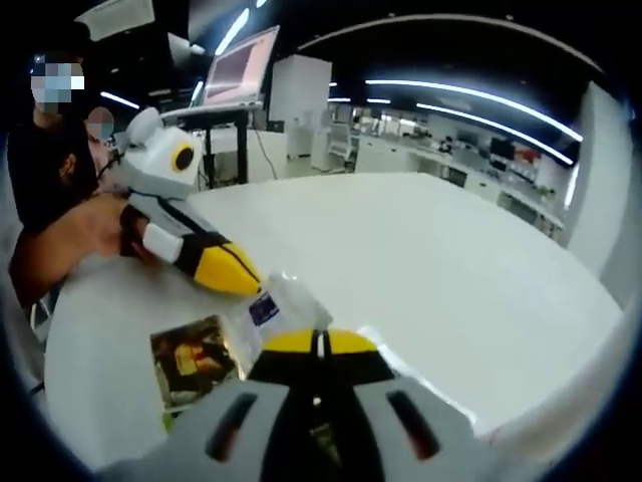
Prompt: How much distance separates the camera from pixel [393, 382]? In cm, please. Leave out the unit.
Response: 6.1

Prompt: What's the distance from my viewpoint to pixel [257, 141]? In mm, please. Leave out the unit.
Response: 1699

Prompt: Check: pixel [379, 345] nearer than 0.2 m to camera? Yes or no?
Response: yes

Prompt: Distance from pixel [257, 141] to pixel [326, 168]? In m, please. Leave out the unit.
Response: 2.059

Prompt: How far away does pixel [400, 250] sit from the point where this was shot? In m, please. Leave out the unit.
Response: 0.261

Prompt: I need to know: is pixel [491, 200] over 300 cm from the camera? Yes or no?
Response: no

